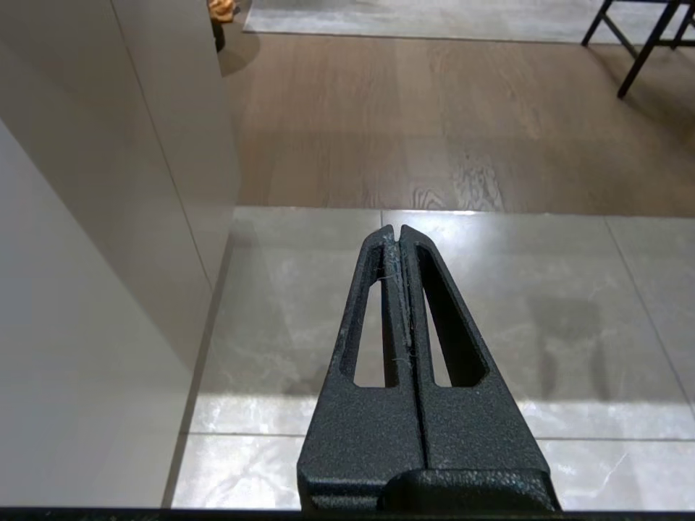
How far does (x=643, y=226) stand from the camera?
4.133 ft

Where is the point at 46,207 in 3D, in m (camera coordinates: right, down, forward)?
(-0.266, -0.047, 0.420)

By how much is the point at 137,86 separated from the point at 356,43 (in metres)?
1.525

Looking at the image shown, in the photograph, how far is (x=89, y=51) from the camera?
1.569 ft

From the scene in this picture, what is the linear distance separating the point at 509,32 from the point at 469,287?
1.481 meters

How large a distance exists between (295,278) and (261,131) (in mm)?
613

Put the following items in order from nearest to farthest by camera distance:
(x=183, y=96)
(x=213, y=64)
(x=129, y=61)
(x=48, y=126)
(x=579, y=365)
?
(x=48, y=126), (x=129, y=61), (x=183, y=96), (x=213, y=64), (x=579, y=365)

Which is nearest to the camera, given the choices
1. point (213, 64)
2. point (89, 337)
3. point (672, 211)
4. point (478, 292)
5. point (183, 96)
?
point (89, 337)

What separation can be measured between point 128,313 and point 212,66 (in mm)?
527

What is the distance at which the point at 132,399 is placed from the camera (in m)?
0.603

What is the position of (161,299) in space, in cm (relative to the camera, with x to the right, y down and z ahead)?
(-27.1, 5.7, 68.9)

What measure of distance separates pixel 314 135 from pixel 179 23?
0.794m

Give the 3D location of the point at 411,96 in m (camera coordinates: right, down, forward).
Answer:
(0.223, -0.578, 1.667)

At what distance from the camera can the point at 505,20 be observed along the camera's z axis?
6.980ft

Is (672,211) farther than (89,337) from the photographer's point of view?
Yes

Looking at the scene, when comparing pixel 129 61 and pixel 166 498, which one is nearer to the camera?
pixel 129 61

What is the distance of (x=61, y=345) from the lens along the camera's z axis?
45.0cm

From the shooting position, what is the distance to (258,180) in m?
1.340

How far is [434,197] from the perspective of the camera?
4.326 ft

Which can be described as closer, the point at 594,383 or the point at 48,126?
the point at 48,126

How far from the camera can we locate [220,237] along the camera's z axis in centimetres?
98.8

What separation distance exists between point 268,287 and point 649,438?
0.832 m

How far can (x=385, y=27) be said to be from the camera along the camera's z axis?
6.632ft
